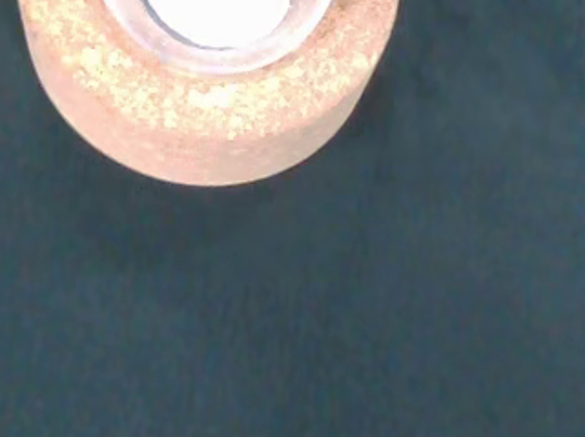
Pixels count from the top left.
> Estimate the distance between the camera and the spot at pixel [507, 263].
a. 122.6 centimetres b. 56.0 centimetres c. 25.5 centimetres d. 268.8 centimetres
c.
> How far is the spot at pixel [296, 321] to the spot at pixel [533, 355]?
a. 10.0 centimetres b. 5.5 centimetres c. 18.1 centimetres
b.
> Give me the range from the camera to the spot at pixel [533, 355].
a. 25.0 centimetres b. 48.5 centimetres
a.
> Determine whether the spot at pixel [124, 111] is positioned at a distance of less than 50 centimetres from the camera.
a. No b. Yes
b.
